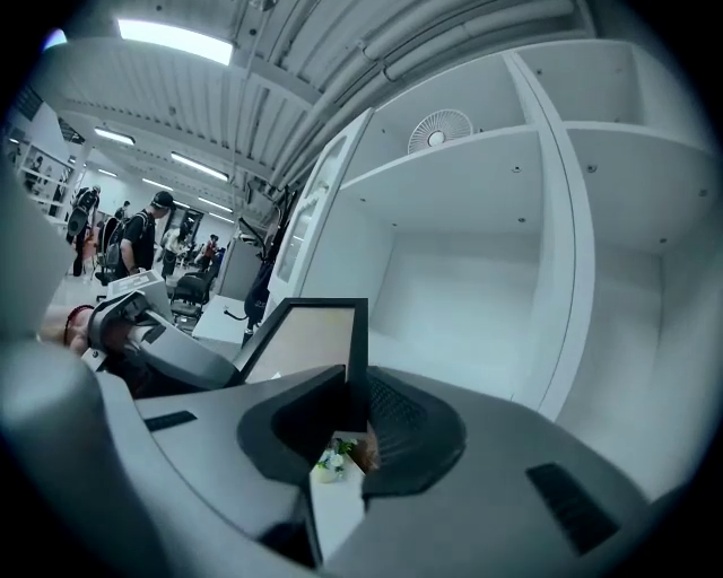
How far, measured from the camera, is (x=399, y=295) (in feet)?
1.566

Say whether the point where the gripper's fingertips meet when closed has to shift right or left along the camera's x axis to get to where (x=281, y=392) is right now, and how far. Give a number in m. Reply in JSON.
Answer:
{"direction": "left", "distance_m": 0.030}

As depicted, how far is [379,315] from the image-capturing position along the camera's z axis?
51.4cm

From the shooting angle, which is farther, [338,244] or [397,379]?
[338,244]

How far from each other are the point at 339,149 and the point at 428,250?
448 mm

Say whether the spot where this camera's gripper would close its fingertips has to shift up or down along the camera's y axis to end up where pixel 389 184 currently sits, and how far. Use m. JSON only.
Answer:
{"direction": "up", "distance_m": 0.251}

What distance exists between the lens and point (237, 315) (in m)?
1.517

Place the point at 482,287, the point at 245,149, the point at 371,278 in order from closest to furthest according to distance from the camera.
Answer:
the point at 482,287, the point at 371,278, the point at 245,149

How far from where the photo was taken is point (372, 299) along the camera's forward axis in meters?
0.523

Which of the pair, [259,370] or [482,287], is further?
[482,287]

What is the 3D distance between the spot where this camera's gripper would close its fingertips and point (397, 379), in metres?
0.033

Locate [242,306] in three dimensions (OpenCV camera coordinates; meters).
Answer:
(-1.416, 0.257, 1.838)

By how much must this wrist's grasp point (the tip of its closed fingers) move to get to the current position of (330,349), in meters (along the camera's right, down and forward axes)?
(-0.017, 0.001, 0.033)

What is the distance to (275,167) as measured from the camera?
2.455m

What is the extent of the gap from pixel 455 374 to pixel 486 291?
184 mm

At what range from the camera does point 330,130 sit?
111.4cm

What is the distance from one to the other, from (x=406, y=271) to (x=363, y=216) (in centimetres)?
19.6

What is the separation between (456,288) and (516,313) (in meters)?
0.137

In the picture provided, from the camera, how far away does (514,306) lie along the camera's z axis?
10.21 inches

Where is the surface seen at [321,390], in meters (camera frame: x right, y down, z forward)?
(-0.021, 0.059, 0.086)

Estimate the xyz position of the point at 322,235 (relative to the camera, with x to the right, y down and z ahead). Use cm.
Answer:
(-8.5, -11.6, 38.4)

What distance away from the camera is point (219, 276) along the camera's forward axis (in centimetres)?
207.0

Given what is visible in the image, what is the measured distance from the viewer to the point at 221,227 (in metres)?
4.245

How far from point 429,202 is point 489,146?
0.172m

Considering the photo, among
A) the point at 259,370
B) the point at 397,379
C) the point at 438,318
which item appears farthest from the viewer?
the point at 438,318

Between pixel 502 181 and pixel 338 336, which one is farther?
pixel 502 181

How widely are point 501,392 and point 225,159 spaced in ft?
12.515
